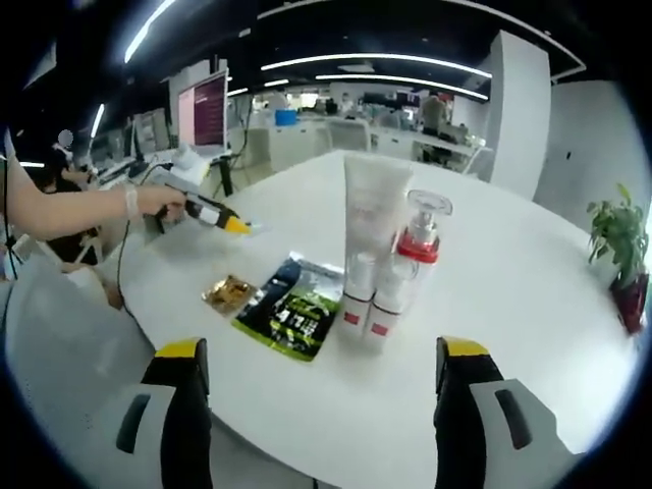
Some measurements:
Q1. Hey, which is nearer the camera, the upright tube at (x=369, y=229) or the dark sachet at (x=292, y=311)? Reply in plain English.
A1. Comparing how far the upright tube at (x=369, y=229) and the dark sachet at (x=292, y=311) are from the camera, the nearer is the upright tube.

Q2. Hey, which is nearer the camera, point (x=203, y=269) or point (x=470, y=109)? Reply in plain English.
A2. Comparing how far point (x=203, y=269) and point (x=470, y=109) are from the camera, the nearer is point (x=203, y=269).

Q3. Hey, which is nearer the camera, point (x=485, y=143) or point (x=260, y=223)? Reply in plain English.
A3. Comparing how far point (x=485, y=143) and point (x=260, y=223) are from the camera, the nearer is point (x=260, y=223).

Q4. Hey, which is nearer the camera, point (x=344, y=113) or point (x=156, y=211)? Reply in plain English.
A4. Comparing how far point (x=344, y=113) and point (x=156, y=211) are from the camera, the nearer is point (x=156, y=211).

Q5. Distance of point (x=271, y=405) from the lens? Reply in plain English.
A5. The range from the camera to point (x=271, y=405) is 6.6in.

